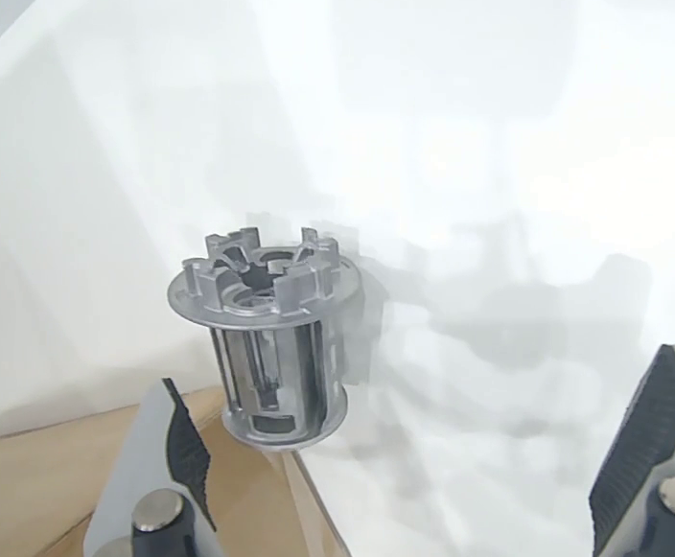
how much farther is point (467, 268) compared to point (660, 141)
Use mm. 37
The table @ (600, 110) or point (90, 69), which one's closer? table @ (600, 110)
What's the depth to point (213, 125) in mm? 178
